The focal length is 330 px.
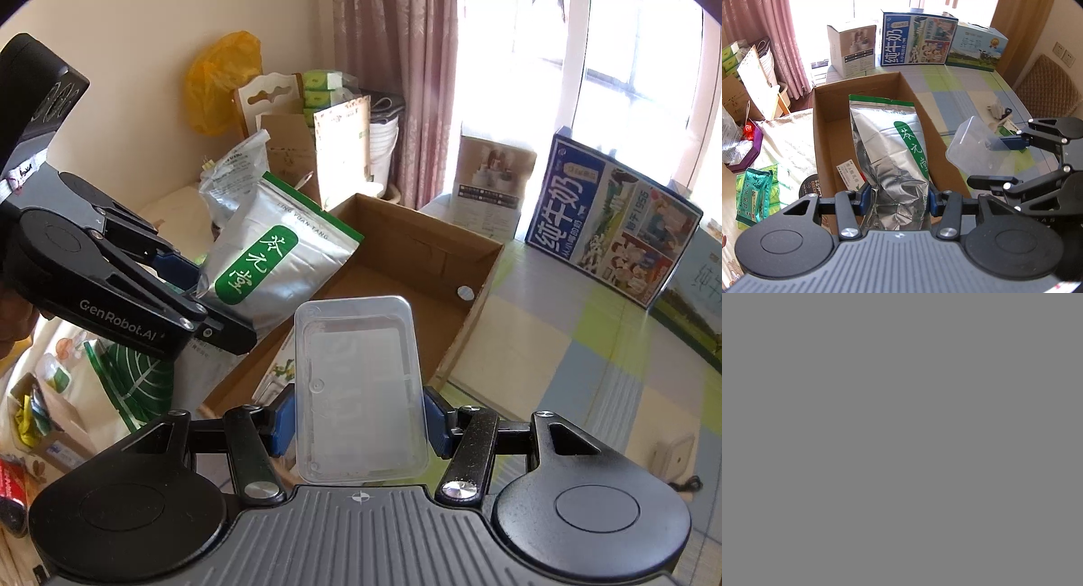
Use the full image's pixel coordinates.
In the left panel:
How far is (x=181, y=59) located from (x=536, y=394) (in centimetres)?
170.7

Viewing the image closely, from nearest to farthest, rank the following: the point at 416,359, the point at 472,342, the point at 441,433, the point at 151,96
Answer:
the point at 441,433
the point at 416,359
the point at 472,342
the point at 151,96

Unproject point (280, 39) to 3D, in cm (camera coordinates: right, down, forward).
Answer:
(-42.3, -145.0, 133.3)

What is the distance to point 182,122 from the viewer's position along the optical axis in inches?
48.30

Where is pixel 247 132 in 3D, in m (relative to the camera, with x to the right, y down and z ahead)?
(-0.445, -0.707, 1.160)

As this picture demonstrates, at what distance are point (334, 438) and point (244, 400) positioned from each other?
288 millimetres

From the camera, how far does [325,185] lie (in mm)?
1150

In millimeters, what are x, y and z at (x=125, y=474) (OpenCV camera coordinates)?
(-49, 35, 52)

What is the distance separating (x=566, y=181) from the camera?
44.1 centimetres

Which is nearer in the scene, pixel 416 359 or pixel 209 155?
pixel 416 359

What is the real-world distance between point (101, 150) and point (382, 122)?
1231 mm

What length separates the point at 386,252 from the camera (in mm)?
473

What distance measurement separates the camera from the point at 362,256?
507 millimetres

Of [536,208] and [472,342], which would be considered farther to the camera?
[536,208]

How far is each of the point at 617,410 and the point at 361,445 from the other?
422mm

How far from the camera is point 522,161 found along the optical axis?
0.465 metres

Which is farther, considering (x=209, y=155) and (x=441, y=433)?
(x=209, y=155)

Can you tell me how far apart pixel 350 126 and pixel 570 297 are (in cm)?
101.2

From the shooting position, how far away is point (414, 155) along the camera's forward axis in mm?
1534

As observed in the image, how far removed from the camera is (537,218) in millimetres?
523

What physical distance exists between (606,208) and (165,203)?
62.83 inches

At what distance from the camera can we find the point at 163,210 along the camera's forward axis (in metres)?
1.267

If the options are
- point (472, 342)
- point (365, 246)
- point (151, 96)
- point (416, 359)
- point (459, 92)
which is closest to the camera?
point (416, 359)
